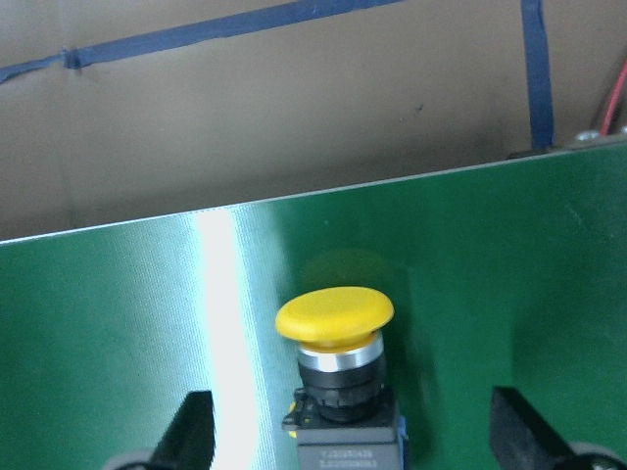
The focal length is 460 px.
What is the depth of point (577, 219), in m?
0.151
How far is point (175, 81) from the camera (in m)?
0.241
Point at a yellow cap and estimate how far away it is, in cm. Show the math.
Position in the image: (336, 318)
Endpoints: (276, 319), (389, 319)
Size in the image = 389 - 276 = 113 px
True size ≈ 3.9 cm
Depth = focal length × true size / size in the image = 460 × 3.9 / 113 = 15.9 cm
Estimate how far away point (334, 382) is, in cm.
14.7
